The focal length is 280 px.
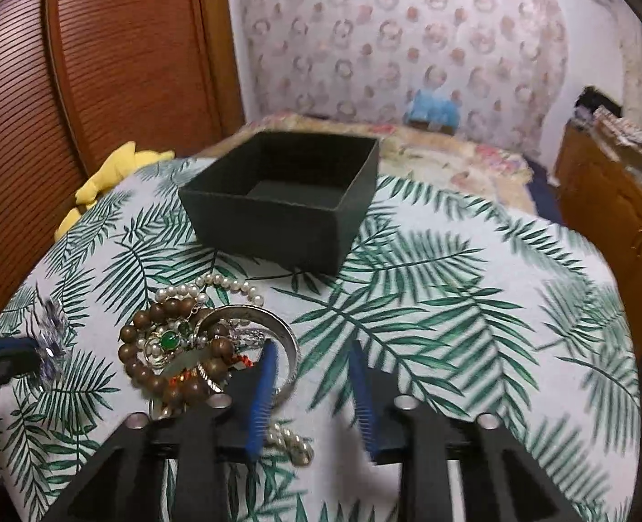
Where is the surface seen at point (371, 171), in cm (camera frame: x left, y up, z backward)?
(-4.3, 7.5, -22.4)

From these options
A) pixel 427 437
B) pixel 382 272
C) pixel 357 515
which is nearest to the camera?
pixel 427 437

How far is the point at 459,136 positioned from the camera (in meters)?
1.67

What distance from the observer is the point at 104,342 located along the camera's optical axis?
0.530 ft

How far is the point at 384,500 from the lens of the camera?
3.68 inches

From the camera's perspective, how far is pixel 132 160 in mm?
575

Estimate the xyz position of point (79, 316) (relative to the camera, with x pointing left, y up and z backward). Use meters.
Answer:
(0.220, -0.046, -0.180)

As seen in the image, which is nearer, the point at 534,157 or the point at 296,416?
the point at 296,416

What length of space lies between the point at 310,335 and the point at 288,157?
0.19 m

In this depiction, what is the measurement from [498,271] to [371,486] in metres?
0.18

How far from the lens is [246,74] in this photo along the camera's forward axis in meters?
1.88

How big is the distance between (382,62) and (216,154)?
54.19 inches

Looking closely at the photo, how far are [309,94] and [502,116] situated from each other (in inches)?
56.12

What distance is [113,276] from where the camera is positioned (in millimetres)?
212

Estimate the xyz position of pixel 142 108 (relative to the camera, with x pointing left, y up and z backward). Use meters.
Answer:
(0.680, 0.608, -0.804)

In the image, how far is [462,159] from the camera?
3.315 feet

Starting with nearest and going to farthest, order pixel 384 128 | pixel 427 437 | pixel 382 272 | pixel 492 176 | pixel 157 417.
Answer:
pixel 427 437
pixel 157 417
pixel 382 272
pixel 492 176
pixel 384 128

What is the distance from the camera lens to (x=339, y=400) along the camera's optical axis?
0.14m

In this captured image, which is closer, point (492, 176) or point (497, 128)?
point (492, 176)

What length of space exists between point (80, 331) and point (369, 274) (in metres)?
0.25

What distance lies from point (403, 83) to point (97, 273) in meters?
2.03

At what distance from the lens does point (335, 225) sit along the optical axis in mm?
162

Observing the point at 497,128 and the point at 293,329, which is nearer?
the point at 293,329
